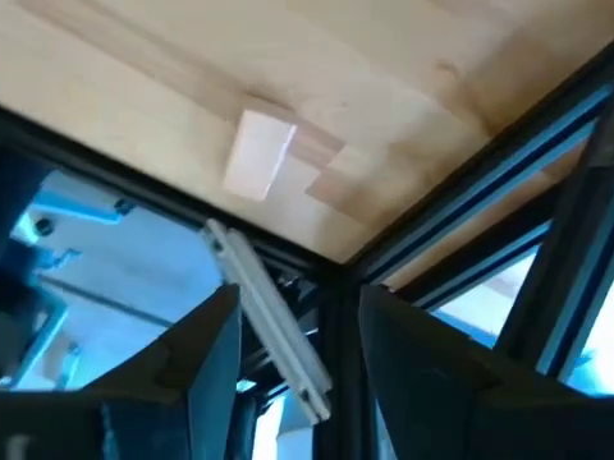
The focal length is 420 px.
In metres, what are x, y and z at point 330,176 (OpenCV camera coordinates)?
(0.015, -0.034, 0.271)

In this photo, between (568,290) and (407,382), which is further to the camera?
(568,290)

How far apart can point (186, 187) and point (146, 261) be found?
36.94 inches

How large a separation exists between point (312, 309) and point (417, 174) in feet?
0.398

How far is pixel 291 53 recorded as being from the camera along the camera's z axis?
0.212 meters

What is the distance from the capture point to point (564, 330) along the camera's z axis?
0.167 meters

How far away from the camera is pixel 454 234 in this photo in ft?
0.949

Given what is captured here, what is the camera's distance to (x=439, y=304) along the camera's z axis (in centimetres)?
32.6

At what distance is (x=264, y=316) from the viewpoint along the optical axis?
24.6 cm

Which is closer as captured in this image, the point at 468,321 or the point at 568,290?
the point at 568,290

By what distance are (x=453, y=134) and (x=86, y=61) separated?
0.210 metres

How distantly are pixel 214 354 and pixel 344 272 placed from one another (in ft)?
0.847

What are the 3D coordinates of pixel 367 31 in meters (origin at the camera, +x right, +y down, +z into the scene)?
(0.029, -0.096, 0.203)

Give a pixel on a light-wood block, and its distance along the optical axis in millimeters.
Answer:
(265, 153), 239 millimeters

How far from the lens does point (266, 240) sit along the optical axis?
0.982 feet

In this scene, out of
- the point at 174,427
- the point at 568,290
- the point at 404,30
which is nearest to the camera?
the point at 174,427

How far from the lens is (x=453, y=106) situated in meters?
0.232

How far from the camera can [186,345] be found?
6.6 centimetres
